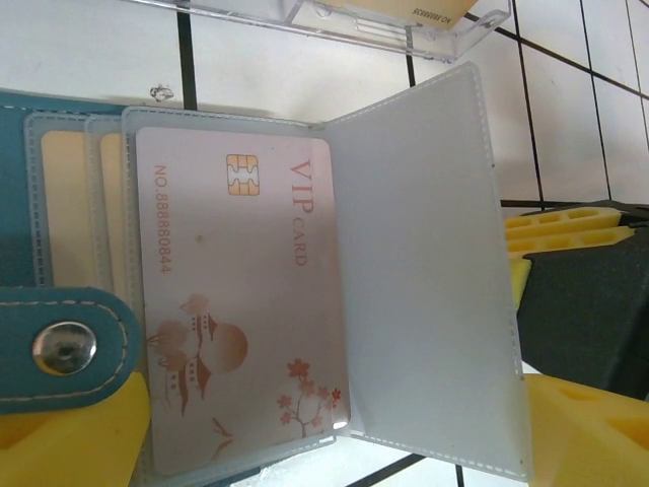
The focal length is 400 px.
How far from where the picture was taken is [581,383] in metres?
0.134

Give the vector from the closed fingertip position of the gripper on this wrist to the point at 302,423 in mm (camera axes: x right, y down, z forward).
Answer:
(-7, 17, 22)

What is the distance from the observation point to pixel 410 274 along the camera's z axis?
0.106 m

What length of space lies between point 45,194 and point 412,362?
0.101 m

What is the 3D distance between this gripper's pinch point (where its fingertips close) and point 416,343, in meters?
0.027

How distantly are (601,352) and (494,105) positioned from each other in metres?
0.138

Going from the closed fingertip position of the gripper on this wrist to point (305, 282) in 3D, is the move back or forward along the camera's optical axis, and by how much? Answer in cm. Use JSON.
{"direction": "forward", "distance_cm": 2.5}

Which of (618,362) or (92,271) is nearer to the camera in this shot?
(92,271)

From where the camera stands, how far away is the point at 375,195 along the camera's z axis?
114 mm

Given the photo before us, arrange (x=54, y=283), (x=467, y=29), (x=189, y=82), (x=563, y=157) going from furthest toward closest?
1. (x=563, y=157)
2. (x=467, y=29)
3. (x=189, y=82)
4. (x=54, y=283)

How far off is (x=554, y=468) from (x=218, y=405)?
7.7cm

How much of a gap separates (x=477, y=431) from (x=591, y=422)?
30mm

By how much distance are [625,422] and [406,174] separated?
0.069 metres

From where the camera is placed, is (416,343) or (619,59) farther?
(619,59)

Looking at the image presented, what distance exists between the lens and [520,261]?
133 millimetres

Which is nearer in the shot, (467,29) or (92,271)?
(92,271)

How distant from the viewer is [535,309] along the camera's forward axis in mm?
135

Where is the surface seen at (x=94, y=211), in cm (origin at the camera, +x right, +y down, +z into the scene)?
(-5.8, -0.9, 10.1)

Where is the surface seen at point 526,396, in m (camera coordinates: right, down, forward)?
(0.044, 0.032, 0.086)

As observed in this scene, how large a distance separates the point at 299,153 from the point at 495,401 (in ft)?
0.275

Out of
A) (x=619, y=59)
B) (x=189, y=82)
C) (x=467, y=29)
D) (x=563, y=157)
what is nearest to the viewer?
(x=189, y=82)

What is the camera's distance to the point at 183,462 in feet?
0.323

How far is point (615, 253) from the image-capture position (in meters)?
0.120

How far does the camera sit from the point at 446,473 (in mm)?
161

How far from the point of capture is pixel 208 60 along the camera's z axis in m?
0.123

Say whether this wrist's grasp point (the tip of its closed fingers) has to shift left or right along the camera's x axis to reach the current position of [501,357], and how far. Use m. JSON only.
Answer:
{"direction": "right", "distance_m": 0.038}

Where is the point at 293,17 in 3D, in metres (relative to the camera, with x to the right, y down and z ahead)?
(-0.010, -0.082, 0.143)
